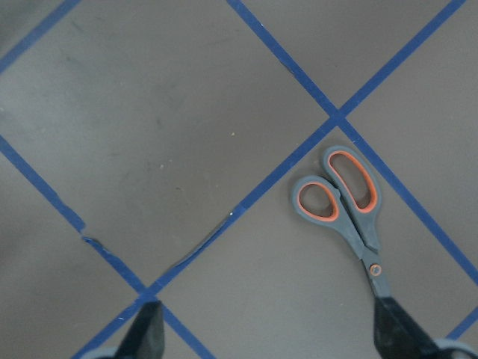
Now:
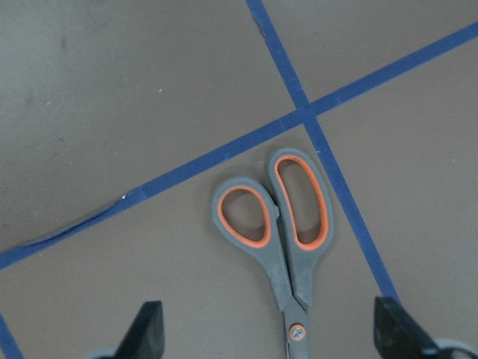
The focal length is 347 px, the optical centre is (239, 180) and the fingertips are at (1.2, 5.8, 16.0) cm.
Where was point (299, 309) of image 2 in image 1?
[372, 253]
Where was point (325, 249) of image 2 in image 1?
[378, 208]
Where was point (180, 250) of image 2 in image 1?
[279, 238]
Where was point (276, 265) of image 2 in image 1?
[348, 229]
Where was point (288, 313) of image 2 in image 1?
[365, 258]
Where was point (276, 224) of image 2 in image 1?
[340, 200]
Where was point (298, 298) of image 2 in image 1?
[369, 247]
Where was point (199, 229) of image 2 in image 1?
[287, 220]
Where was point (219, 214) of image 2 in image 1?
[300, 206]
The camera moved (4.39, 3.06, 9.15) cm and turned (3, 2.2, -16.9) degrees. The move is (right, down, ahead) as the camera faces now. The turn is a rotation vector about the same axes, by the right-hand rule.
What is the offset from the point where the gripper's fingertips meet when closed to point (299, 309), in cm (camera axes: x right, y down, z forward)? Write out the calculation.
Match in image 1: (372, 253)
Lens distortion: small
With the camera's turn undone = (372, 253) rotated by (-3, -2.2, 16.9) degrees = (329, 305)
Disparity in x = 329 - 299 = 30 px
Pixels from centre = 329 - 239 = 90 px
Depth = (focal length * move right - pixels from centre * move ahead) / disparity = (347 * 4.39 - 90 * 9.15) / 30 = (1523.33 - 823.5) / 30 = 699.83 / 30 = 23.3 cm
Right of the camera = (x - centre x) * depth / focal length = (299 - 239) * 23.3 / 347 = 4.0 cm
Down from the camera = (y - centre y) * depth / focal length = (309 - 180) * 23.3 / 347 = 8.7 cm
Offset = (right, down, depth) - fingertips = (4.0, 8.7, 23.3) - (1.2, 5.8, 16.0) = (2.8, 2.9, 7.3) cm
Between the fingers? no
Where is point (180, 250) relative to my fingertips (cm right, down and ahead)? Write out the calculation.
Match in image 1: (279, 238)
Lens distortion: small
With the camera's turn undone = (279, 238) rotated by (-3, -2.2, 16.9) degrees = (245, 264)
Disparity in x = 245 - 180 = 65 px
Pixels from centre = 245 - 239 = 6 px
Depth = (focal length * move right - pixels from centre * move ahead) / disparity = (347 * 4.39 - 6 * 9.15) / 65 = (1523.33 - 54.9) / 65 = 1468.43 / 65 = 22.6 cm
Right of the camera = (x - centre x) * depth / focal length = (180 - 239) * 22.6 / 347 = -3.8 cm
Down from the camera = (y - centre y) * depth / focal length = (250 - 180) * 22.6 / 347 = 4.6 cm
Offset = (right, down, depth) - fingertips = (-3.8, 4.6, 22.6) - (1.2, 5.8, 16.0) = (-5.0, -1.2, 6.6) cm
Between the fingers? no
